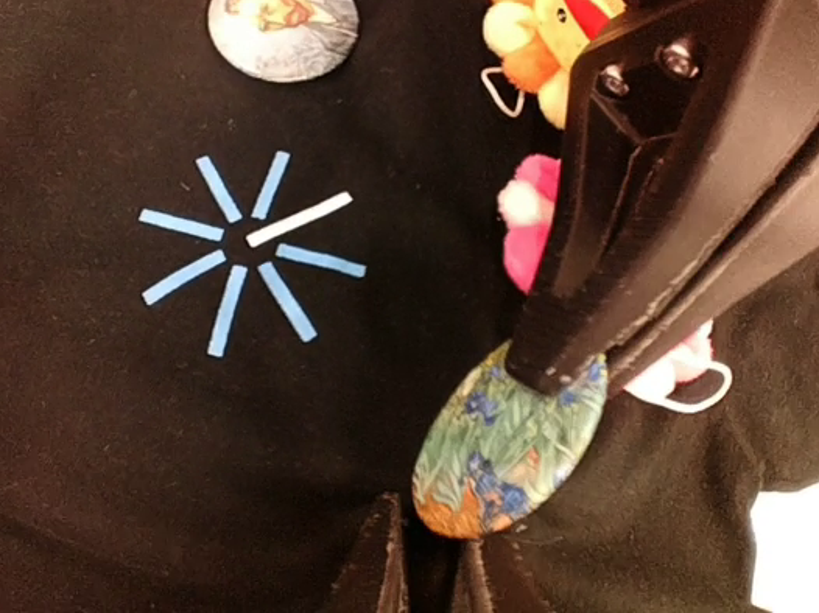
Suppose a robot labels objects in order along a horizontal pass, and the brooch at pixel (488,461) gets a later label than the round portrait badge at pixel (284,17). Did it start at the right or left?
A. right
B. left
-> B
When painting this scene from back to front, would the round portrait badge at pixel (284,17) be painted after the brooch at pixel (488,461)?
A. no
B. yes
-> A
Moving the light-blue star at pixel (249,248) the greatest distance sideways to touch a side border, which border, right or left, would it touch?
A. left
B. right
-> B
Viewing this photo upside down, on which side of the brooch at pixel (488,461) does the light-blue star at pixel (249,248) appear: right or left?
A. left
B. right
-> B
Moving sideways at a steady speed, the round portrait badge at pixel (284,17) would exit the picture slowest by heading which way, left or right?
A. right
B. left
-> A
